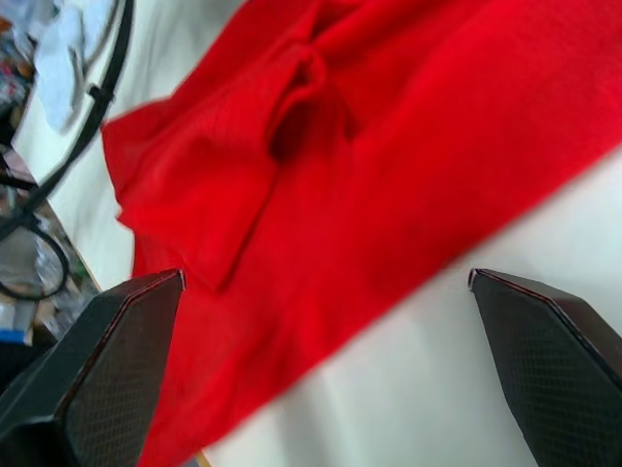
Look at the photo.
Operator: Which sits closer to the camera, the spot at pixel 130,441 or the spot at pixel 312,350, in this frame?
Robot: the spot at pixel 130,441
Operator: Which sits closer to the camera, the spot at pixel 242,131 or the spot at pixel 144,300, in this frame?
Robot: the spot at pixel 144,300
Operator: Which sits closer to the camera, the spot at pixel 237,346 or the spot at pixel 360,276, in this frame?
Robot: the spot at pixel 360,276
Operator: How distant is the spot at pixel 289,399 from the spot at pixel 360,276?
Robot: 5.4 cm
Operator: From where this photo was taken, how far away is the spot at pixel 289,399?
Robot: 14.1 cm
